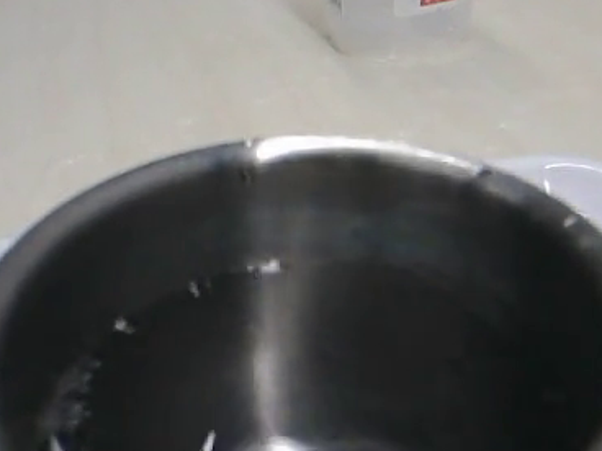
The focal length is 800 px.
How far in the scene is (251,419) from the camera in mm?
136

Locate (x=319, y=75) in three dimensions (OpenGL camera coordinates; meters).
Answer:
(0.008, 0.068, -0.367)

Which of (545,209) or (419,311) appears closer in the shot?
(545,209)

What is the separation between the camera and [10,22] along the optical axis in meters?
0.442

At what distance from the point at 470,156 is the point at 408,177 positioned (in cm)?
18.8

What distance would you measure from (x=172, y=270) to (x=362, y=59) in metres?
0.275

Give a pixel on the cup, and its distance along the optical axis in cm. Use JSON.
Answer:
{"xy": [313, 376], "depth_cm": 13.6}

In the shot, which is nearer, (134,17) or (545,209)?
(545,209)

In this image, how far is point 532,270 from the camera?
10.9 cm

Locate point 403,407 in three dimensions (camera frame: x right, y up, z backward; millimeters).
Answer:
(17, -30, -134)

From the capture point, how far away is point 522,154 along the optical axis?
0.302 m

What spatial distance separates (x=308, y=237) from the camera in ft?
0.424

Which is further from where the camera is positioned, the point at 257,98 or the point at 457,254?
the point at 257,98

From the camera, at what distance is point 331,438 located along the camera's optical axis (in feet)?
0.448

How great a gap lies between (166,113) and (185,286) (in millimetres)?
225

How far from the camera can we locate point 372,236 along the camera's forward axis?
0.127 meters

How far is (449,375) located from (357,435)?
0.020 m

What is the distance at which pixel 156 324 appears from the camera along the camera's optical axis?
0.410 ft
